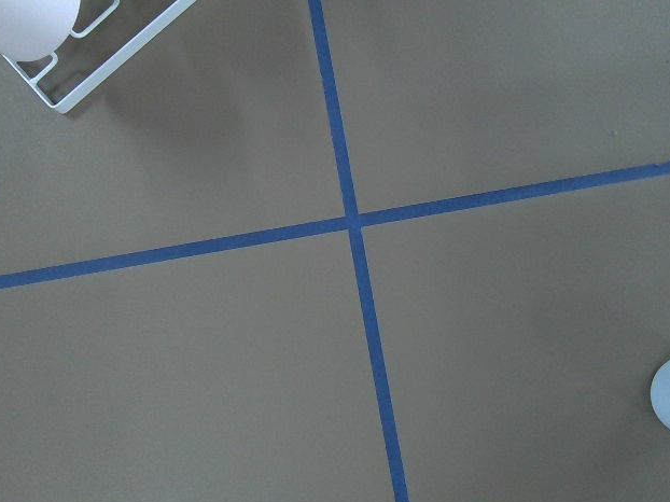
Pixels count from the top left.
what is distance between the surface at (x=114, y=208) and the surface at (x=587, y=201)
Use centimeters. 35.5
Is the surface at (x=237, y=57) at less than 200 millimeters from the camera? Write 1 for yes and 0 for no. 0
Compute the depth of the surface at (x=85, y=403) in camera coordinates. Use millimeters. 369
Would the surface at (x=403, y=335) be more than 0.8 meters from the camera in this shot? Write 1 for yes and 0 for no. 0
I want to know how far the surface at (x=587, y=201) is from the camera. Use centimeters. 37.7
